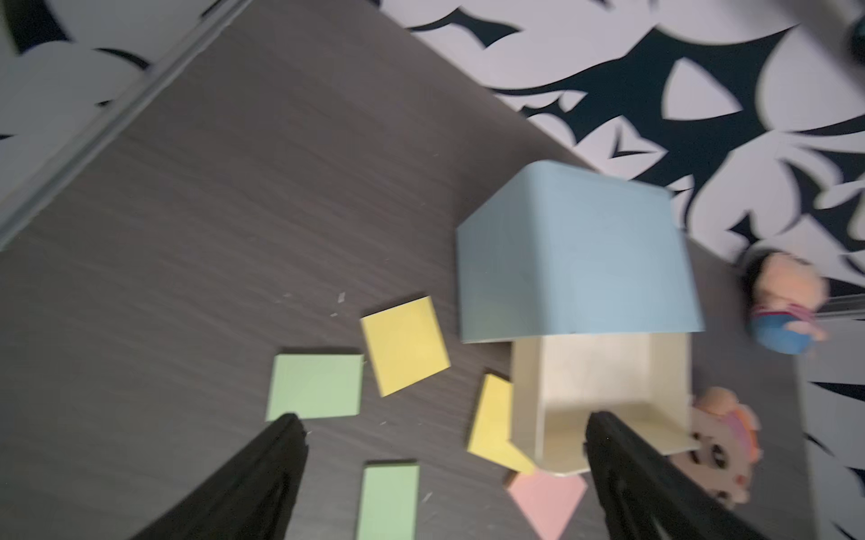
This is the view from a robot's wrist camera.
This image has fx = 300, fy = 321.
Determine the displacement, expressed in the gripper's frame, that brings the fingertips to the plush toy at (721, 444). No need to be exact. 0.32 meters to the right, then 0.25 meters down, then 0.16 meters forward
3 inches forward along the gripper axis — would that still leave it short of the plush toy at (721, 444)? Yes
